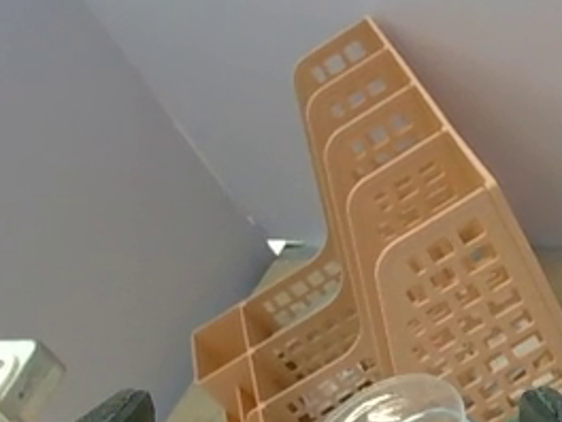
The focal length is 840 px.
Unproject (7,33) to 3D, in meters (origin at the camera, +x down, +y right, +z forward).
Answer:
(-0.178, -0.277, 0.900)

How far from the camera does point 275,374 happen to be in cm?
81.2

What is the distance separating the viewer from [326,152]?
0.628 metres

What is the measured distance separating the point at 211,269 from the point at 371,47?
0.413 m

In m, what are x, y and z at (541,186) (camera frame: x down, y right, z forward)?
(-0.023, 0.247, 0.783)

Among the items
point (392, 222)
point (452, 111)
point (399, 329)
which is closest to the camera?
point (399, 329)

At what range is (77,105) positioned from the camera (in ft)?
3.116

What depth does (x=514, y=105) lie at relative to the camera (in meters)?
0.735

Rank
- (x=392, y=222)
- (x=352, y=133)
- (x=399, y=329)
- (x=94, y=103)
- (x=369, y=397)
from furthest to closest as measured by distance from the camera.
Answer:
(x=94, y=103) > (x=352, y=133) > (x=392, y=222) > (x=399, y=329) > (x=369, y=397)

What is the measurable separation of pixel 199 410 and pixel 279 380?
155mm

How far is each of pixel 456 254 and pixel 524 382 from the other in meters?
0.124

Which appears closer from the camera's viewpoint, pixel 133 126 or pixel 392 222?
pixel 392 222

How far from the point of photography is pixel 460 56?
0.729m

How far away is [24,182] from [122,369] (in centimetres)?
23.6

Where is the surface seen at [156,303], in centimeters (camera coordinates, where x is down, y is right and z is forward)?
(11.2, -14.7, 100.4)

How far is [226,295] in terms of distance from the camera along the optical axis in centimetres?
107.9

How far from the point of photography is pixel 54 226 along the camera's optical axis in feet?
3.021

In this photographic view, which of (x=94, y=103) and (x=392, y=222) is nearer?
(x=392, y=222)

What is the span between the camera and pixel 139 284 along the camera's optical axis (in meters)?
0.989

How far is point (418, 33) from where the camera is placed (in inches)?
29.07

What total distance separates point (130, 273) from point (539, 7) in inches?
21.60

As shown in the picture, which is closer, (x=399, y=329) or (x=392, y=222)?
(x=399, y=329)

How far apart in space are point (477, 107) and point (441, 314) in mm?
302
